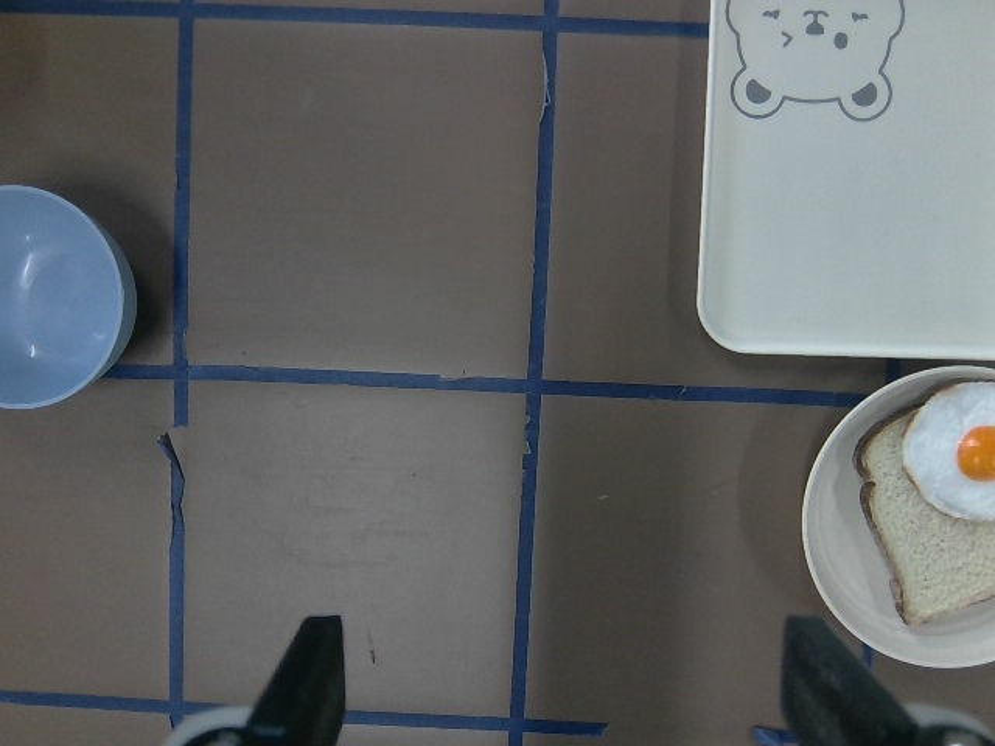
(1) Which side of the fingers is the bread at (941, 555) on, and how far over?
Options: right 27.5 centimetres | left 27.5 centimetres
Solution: right 27.5 centimetres
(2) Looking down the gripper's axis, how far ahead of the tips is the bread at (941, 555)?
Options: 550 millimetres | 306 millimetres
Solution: 306 millimetres
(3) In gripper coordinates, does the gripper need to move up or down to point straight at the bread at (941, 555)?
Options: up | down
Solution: down
